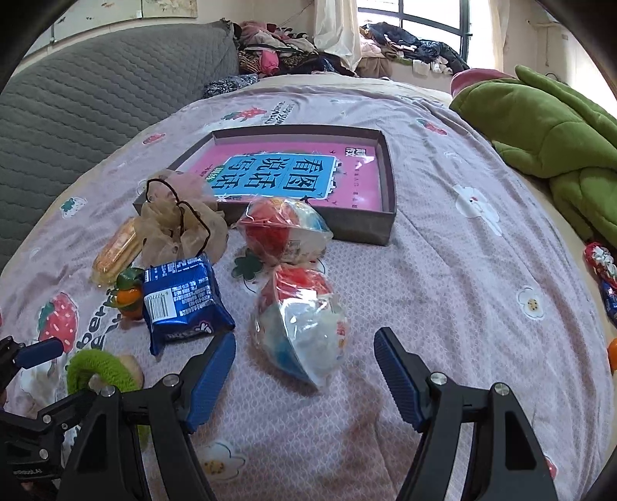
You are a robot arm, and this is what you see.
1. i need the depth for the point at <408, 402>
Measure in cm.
6.9 cm.
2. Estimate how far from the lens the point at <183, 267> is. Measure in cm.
15.1 cm.
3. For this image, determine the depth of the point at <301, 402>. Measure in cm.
11.8 cm.
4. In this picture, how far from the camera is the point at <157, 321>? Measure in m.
0.126 m.
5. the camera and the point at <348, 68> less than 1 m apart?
No.
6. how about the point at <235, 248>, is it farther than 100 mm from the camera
Yes.
